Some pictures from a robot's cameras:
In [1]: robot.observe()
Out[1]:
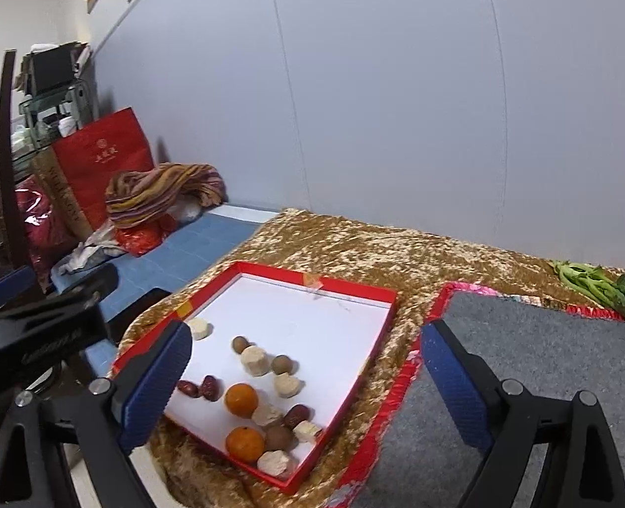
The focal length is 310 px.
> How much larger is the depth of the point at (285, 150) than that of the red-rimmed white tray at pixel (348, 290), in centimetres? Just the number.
20.9
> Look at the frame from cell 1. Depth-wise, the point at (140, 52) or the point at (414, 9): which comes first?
point at (414, 9)
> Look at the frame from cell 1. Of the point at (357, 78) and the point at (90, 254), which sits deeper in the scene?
point at (90, 254)
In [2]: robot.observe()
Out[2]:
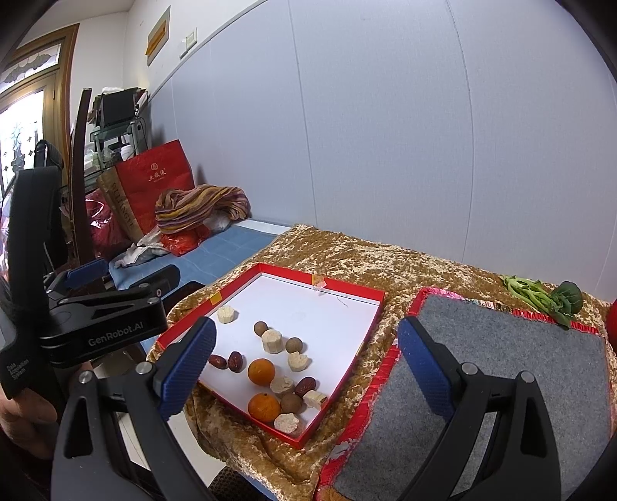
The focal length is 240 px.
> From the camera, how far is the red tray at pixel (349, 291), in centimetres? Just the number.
39.3
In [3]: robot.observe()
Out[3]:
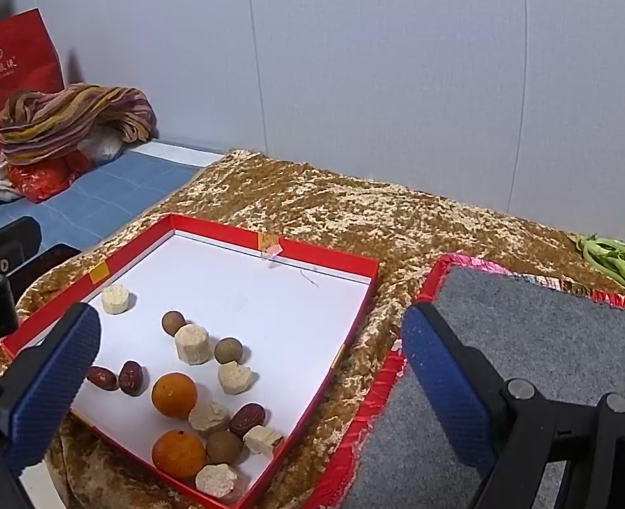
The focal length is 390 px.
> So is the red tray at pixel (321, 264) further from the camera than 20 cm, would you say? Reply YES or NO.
YES.
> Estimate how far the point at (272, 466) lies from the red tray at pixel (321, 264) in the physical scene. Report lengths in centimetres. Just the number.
22.6
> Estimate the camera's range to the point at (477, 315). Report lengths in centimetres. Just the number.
33.4
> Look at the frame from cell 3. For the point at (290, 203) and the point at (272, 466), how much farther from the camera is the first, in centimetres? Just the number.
29.3
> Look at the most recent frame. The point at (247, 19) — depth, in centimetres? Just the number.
50.6
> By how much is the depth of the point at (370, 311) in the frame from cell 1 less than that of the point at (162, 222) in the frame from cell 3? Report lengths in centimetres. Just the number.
6.9
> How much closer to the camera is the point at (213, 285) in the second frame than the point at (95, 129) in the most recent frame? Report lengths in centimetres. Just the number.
17.8
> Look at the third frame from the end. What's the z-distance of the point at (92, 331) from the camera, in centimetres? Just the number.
11.7
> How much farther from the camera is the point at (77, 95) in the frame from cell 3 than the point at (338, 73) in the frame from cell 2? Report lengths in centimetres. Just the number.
18.2
